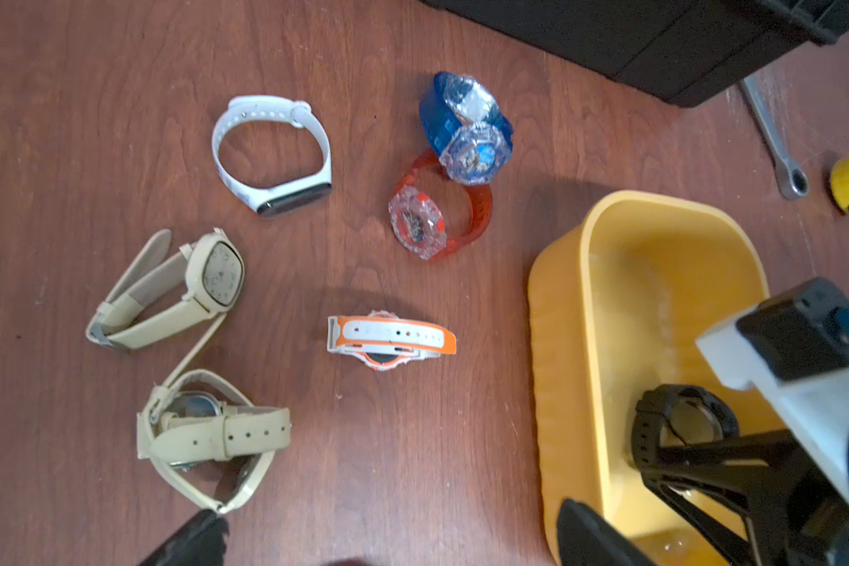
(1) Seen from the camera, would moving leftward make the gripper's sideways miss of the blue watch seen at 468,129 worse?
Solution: yes
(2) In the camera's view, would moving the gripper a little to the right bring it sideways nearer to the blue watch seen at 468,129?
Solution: yes
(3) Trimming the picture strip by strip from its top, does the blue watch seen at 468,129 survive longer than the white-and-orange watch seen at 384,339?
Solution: no
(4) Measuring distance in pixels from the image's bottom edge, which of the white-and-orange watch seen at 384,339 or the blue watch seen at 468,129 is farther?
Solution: the blue watch
